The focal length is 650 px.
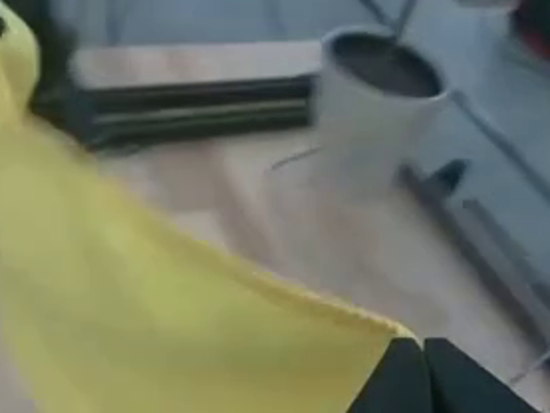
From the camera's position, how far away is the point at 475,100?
2793 millimetres

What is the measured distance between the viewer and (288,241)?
0.624 m

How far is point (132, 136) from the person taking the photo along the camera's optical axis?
68.0 cm

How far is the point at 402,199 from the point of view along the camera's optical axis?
70.4cm

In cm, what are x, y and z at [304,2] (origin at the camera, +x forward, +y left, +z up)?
(311.2, -15.2, 95.3)

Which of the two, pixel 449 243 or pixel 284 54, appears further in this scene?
pixel 284 54

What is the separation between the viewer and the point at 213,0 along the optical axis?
2.944m

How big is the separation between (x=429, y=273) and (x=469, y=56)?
269.2 centimetres

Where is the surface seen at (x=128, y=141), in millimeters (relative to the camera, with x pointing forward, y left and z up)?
(679, 145, 64)

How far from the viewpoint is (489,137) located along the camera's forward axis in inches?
102.51

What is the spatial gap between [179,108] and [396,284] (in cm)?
30.5

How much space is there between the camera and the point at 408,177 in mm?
719

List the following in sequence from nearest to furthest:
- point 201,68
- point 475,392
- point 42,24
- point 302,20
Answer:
1. point 475,392
2. point 42,24
3. point 201,68
4. point 302,20

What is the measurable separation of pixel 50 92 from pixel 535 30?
305.4cm

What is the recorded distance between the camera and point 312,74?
2.656 feet

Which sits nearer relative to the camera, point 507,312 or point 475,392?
point 475,392

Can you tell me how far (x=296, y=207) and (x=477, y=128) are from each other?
85.33 inches
